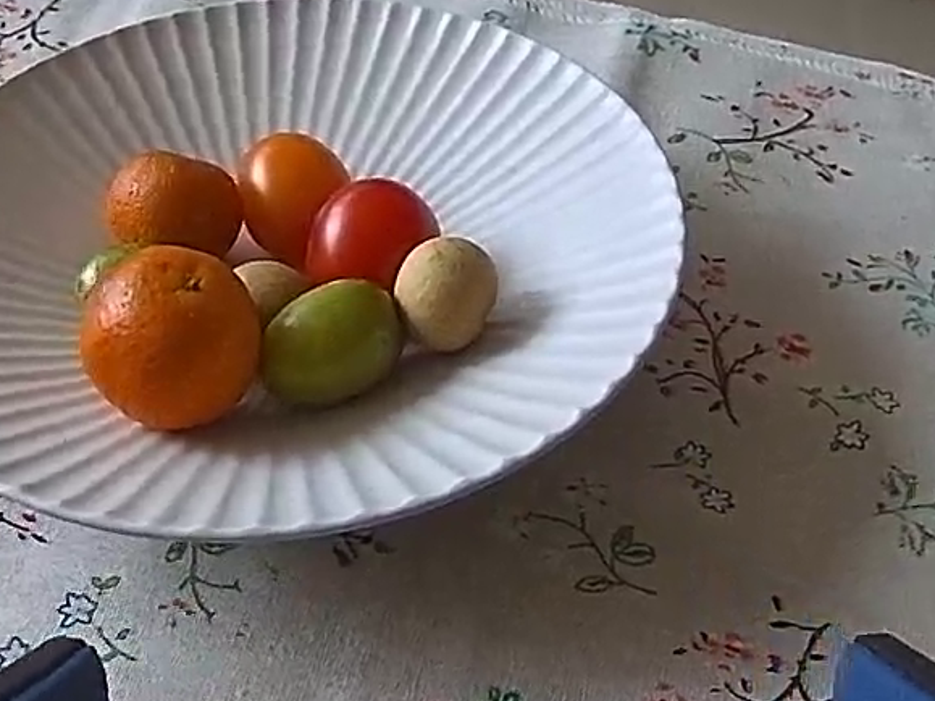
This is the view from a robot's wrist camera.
Prompt: In 'from the camera, the red tomato at column 372, row 230 is on the ___ of the large orange at column 170, row 340', which option is correct, left or right?
Response: right

Prompt: One person says the small tan fruit at column 444, row 294 is left of the large orange at column 170, row 340 in the camera view; another says right. Which word did the correct person use: right or left?
Response: right

Prompt: To crop the red tomato at column 372, row 230 out of the photo while keeping the green fruit at column 331, row 343, which edge should you trim from: bottom or top?
Response: top

